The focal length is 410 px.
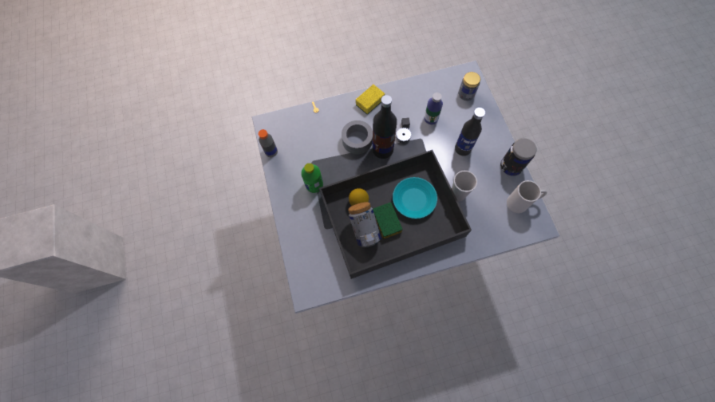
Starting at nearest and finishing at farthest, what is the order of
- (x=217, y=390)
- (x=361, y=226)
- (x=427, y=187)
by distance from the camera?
(x=361, y=226)
(x=427, y=187)
(x=217, y=390)

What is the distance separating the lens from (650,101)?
226.7 cm

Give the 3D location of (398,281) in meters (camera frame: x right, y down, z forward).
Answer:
(0.129, 0.255, 1.288)

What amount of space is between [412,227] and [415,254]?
0.10m

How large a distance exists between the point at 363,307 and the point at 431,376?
0.42 m

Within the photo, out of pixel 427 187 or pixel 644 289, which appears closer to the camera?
pixel 427 187

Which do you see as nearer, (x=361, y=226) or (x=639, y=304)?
(x=361, y=226)

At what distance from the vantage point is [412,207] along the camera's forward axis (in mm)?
1365

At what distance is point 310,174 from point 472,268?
41.27 inches

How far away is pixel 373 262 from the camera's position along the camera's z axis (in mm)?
1308

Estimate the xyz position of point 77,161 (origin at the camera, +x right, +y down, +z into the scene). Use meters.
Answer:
(-1.517, -0.214, 2.217)

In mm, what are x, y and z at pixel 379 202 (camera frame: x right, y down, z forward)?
(74, 7, 1378)

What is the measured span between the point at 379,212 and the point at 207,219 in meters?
1.12

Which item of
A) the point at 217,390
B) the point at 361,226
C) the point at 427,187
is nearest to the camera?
the point at 361,226

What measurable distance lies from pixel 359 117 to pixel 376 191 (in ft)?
0.99

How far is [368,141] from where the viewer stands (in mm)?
1412

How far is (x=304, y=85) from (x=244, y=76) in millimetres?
362

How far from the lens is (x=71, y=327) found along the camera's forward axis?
6.257 feet

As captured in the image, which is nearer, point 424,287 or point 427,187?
point 427,187

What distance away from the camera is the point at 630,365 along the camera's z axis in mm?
1794

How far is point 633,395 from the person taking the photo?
1.75 metres

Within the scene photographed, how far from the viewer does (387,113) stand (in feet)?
3.98

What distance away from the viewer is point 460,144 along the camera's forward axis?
1384 mm
